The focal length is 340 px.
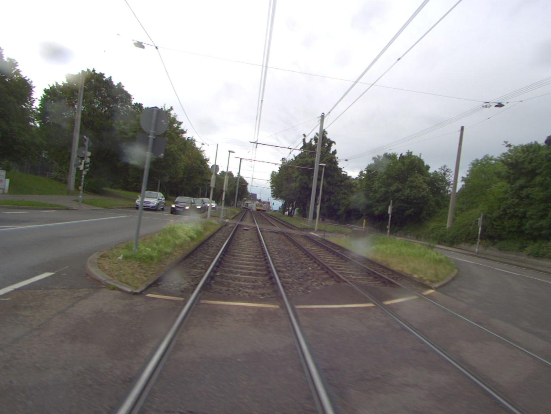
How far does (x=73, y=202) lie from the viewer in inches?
1000

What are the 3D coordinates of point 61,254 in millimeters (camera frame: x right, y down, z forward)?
(-4459, 955, 7406)

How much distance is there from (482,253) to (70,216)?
3123cm

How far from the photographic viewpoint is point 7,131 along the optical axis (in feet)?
76.8

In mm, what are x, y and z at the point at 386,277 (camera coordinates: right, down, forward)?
(3148, 1919, 9346)

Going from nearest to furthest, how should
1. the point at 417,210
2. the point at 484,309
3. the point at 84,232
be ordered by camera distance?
the point at 484,309
the point at 84,232
the point at 417,210

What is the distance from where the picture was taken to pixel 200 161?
6059 cm

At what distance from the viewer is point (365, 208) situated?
51.9 metres

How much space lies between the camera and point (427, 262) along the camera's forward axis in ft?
42.0

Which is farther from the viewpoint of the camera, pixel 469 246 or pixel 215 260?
pixel 469 246

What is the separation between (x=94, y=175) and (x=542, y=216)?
43.8m

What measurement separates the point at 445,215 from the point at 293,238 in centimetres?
2674

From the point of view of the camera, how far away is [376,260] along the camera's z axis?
41.9ft

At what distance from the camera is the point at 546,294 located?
9623 millimetres

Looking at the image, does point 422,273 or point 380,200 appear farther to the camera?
point 380,200

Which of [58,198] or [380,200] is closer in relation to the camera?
[58,198]

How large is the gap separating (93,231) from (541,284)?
16385mm

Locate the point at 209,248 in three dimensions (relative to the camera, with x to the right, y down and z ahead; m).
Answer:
(-2.20, 1.36, 11.55)

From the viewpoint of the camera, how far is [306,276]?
878 cm

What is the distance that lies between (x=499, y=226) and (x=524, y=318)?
26665 millimetres

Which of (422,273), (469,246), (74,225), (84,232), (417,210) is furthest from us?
(417,210)

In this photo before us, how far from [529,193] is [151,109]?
2717 centimetres

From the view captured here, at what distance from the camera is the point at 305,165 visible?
1617 inches
